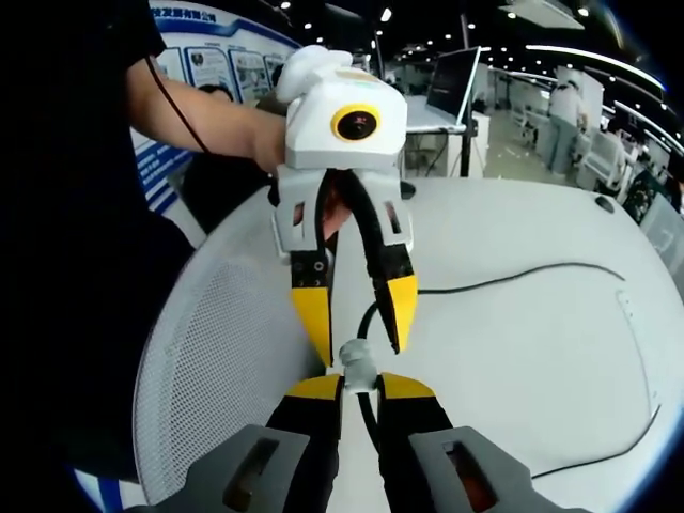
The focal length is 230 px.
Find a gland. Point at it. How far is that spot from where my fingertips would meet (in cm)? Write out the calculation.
Where the fingertips would meet: at (358, 369), depth ≈ 12.5 cm
Gland: at (359, 363), depth ≈ 11.6 cm
Ahead = object depth − fingertip depth = 11.6 − 12.5 = -0.9 cm
Right of the fingertips ≈ 0.0 cm
Down from the fingertips ≈ -0.8 cm
Distance = √(ahead² + right² + down²) = √((-0.9)² + 0.0² + (-0.8)²) = 1.2 cm
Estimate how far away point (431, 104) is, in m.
0.599
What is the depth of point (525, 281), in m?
0.291
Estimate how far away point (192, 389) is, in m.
0.149
